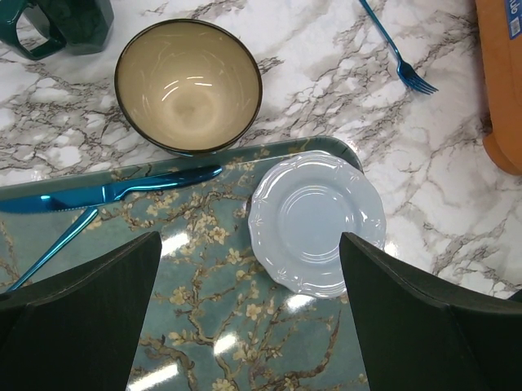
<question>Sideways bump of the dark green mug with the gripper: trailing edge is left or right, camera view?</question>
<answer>right</answer>
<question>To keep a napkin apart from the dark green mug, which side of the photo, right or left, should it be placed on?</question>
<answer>right</answer>
